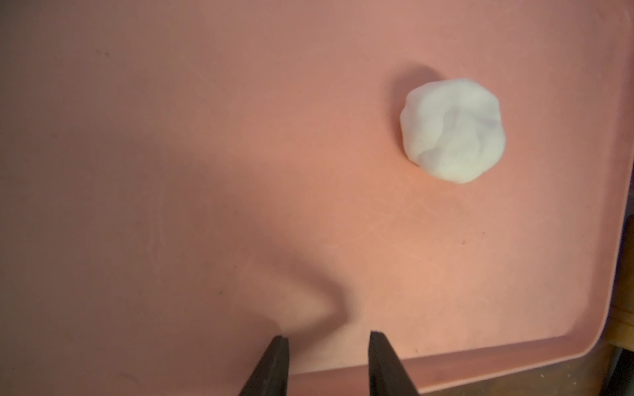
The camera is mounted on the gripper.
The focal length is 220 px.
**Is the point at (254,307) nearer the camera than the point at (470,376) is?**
Yep.

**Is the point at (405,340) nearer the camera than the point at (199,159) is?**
Nope.

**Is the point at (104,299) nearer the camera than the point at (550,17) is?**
Yep.

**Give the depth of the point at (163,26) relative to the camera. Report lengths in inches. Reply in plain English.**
Approximately 3.0 inches.

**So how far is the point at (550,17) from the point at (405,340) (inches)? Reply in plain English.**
Looks like 8.7 inches.

